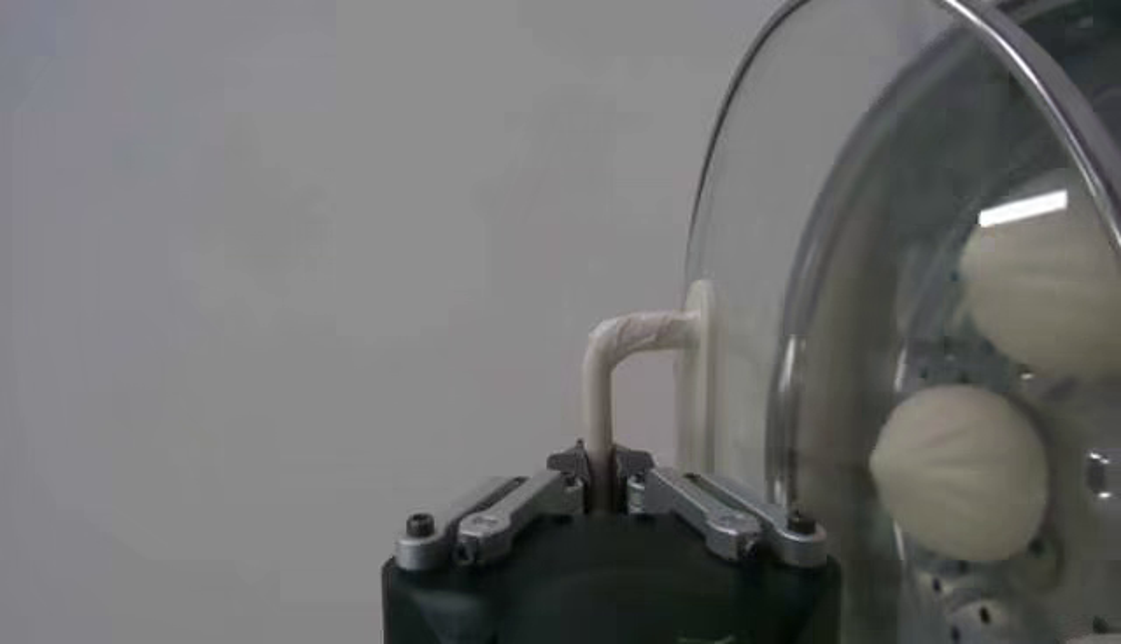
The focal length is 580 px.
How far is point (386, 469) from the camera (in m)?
0.528
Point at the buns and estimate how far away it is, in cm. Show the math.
Pixel: (955, 473)
Opposite edges: (958, 385), (958, 559)
Span in the image = 559 - 385 = 174 px
Real span ≈ 7.6 cm
Depth = focal length * real span / span in the image = 580 * 7.6 / 174 = 25.3 cm
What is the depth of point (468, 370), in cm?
55.0
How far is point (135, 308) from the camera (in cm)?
55.1
